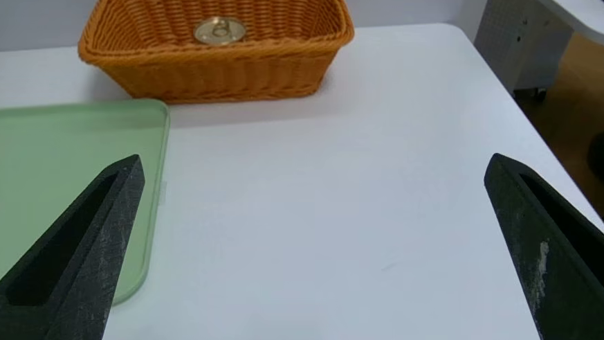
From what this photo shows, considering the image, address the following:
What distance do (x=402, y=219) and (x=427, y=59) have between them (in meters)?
0.281

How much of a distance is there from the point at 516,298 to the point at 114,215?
347 millimetres

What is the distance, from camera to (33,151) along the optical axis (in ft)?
1.533

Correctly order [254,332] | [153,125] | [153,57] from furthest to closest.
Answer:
[153,125]
[153,57]
[254,332]

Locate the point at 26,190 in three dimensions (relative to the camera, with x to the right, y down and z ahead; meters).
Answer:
(-0.274, 0.021, 0.428)

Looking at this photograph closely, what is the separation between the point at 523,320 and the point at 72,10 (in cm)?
64.0

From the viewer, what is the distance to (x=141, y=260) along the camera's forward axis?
1.226ft

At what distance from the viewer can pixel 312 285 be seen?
1.187 feet

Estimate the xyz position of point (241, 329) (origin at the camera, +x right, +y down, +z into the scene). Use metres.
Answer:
(-0.047, 0.121, 0.334)

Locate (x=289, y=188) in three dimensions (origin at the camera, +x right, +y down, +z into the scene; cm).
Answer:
(-1.3, 1.8, 43.7)

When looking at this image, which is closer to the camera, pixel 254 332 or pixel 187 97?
pixel 254 332

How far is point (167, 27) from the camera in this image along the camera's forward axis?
1.995 feet

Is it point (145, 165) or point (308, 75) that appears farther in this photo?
point (308, 75)

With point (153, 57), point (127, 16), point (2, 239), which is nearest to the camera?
point (2, 239)

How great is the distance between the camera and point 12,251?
1.238ft

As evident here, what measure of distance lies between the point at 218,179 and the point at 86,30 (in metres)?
0.228

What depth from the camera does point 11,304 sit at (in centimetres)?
6.7

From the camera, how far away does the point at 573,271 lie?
8.3cm

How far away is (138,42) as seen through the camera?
59.3 centimetres

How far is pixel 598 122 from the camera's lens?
1645 mm

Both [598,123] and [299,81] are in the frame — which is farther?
[598,123]

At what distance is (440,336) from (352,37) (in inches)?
11.92

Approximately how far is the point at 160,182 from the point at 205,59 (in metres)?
0.132
